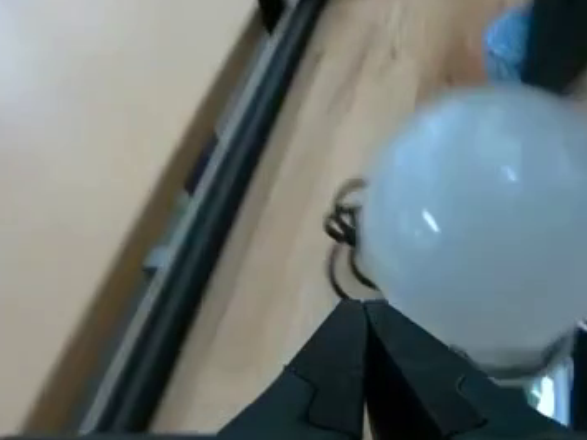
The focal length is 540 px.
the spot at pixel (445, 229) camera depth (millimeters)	116
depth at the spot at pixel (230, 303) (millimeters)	300
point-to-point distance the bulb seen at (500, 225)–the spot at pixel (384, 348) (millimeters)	48
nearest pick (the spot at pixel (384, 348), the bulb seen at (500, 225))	spot at pixel (384, 348)
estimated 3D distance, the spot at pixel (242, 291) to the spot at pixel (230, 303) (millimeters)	9
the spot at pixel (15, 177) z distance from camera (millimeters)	475
